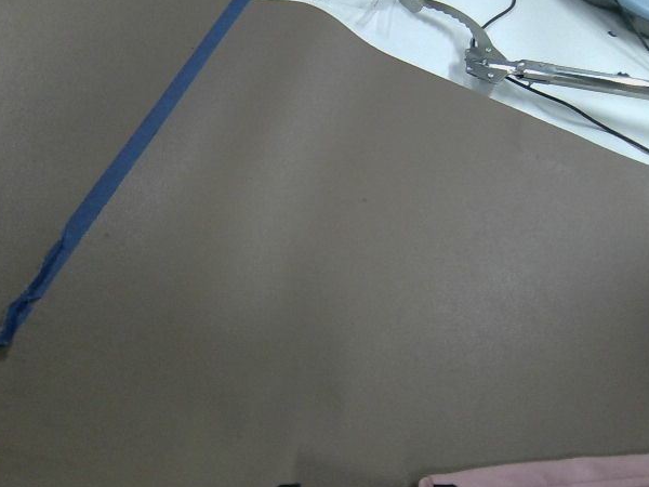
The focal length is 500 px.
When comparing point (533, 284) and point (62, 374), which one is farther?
point (533, 284)

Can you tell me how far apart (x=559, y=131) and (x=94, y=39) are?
295 millimetres

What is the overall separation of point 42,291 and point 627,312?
29.7 centimetres

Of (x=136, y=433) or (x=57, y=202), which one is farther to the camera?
(x=57, y=202)

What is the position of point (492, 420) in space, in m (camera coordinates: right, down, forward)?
(0.078, 0.082, 0.234)

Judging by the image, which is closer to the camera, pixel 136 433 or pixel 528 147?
pixel 136 433

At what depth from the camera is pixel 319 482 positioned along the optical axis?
207 mm

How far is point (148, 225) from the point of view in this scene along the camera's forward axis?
243mm

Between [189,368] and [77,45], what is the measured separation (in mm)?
195

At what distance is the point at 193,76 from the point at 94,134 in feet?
0.217

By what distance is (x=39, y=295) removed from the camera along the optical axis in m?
0.217

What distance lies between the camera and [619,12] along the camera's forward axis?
61.1cm

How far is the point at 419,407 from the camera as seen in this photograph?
0.229 meters

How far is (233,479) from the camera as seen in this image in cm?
20.1

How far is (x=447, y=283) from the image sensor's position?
0.862 feet

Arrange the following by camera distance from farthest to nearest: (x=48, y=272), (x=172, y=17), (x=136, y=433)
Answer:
(x=172, y=17) > (x=48, y=272) > (x=136, y=433)

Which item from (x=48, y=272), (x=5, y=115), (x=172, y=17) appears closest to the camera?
(x=48, y=272)

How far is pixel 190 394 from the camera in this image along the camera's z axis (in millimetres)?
212

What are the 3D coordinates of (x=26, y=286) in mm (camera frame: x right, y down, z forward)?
(-128, 18, 218)

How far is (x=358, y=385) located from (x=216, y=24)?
0.233 metres

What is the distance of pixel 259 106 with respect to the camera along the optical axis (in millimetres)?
290

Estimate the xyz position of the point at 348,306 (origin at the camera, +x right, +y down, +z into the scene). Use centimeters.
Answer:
(1.2, 3.1, 24.5)

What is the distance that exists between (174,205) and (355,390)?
12.5 cm
